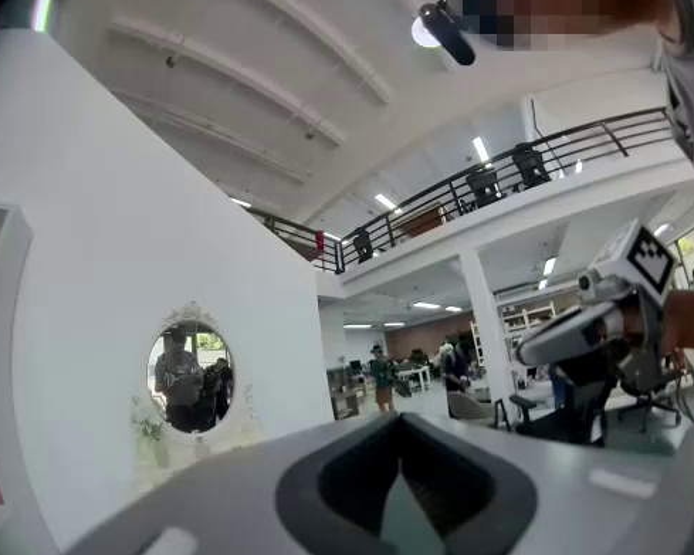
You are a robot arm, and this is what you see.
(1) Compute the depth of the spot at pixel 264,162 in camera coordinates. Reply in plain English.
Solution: In this image, the depth of the spot at pixel 264,162 is roughly 5508 millimetres.
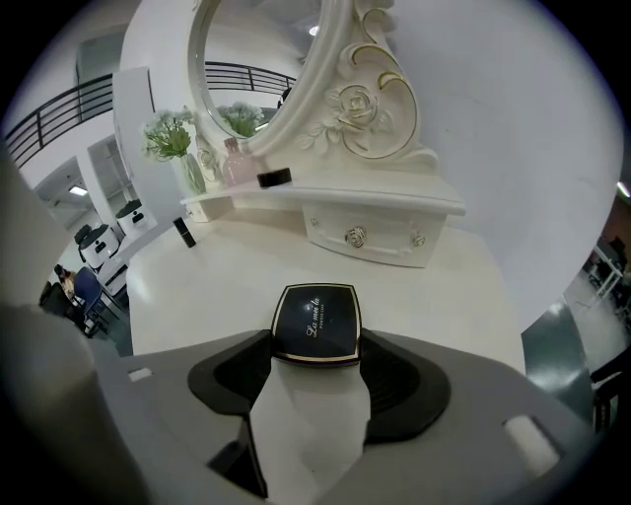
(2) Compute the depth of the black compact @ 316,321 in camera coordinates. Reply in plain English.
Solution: In this image, the depth of the black compact @ 316,321 is roughly 102 millimetres.
